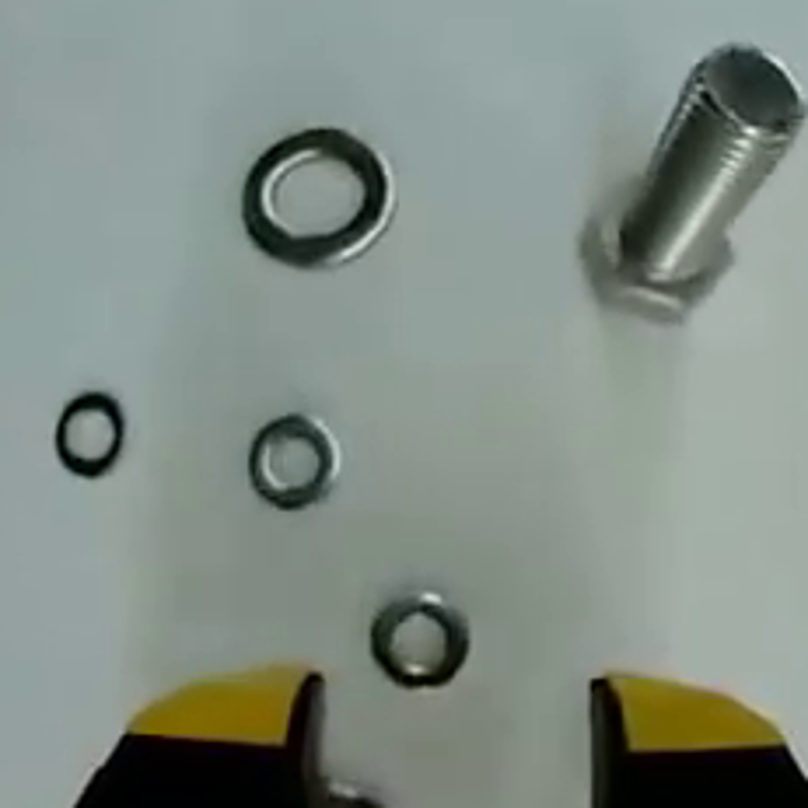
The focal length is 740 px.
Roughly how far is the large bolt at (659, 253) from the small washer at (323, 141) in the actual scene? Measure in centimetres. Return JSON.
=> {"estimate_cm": 8.1}
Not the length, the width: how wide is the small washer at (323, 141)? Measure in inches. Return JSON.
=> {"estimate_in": 1.3}
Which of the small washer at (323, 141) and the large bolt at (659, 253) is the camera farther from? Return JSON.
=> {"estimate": "small washer"}
